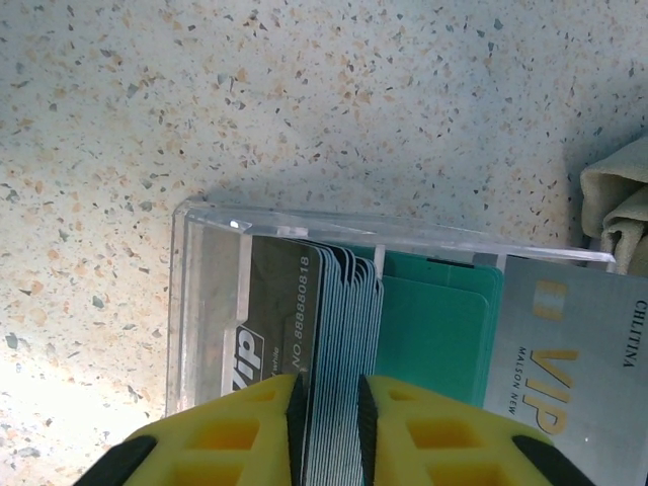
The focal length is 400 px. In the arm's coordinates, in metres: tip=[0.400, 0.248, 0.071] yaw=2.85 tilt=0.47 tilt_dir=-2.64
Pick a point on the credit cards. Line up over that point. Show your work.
Credit cards: pixel (339, 335)
Spot straight below the gripper: (331, 394)
Error right in the image: about 0.000 m
Error up in the image: about 0.016 m
Image right, in the arm's axes = (cos(yaw), sin(yaw)) = (cos(2.85), sin(2.85)) = (-0.958, 0.287)
Image up, in the arm's axes = (-sin(yaw), cos(yaw)) = (-0.287, -0.958)
Move = error right * image right + error up * image up = 0.000 * (-0.958, 0.287) + 0.016 * (-0.287, -0.958) = (-0.005, -0.015) m
Target = tip + move = (0.400, 0.248) + (-0.005, -0.015) = (0.395, 0.233) m
Length of the move = sqrt((-0.005)^2 + (-0.015)^2) = 0.016 m
Lined up before moving (within 0.02 m)? 0.016 < 0.02, so yes
